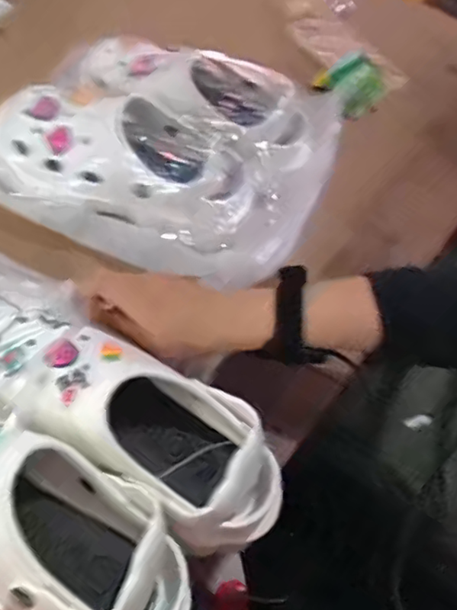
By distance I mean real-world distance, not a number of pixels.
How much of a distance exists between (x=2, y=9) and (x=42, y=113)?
0.855 feet

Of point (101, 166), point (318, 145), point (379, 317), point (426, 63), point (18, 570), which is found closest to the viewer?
point (18, 570)

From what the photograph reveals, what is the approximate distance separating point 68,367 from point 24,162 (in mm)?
242

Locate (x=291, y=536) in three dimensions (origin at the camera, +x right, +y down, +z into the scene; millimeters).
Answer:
(67, 255, 653)

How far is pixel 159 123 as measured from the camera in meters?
0.560

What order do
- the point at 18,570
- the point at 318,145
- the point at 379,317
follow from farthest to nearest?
the point at 318,145
the point at 379,317
the point at 18,570

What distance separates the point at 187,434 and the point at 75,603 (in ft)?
0.478

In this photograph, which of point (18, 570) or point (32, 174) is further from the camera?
point (32, 174)

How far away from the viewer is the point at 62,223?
552 mm

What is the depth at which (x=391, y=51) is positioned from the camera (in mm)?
852

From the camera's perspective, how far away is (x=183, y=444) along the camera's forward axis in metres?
0.433

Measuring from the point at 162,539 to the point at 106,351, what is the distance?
0.135 meters

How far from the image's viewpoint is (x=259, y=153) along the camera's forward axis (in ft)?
1.753

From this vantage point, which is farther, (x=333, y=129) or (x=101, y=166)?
(x=333, y=129)

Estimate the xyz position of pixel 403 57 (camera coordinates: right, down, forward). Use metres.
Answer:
(0.238, -0.342, 0.837)

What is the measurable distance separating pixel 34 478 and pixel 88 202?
262mm

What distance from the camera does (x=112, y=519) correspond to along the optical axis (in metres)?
0.396

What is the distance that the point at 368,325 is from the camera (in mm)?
439

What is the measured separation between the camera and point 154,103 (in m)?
0.550

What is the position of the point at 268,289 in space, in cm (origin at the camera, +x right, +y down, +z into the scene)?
(3.0, -1.2, 46.2)

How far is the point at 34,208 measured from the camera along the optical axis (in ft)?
1.805

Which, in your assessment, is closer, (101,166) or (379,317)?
(379,317)

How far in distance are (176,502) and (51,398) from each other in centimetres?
11.1
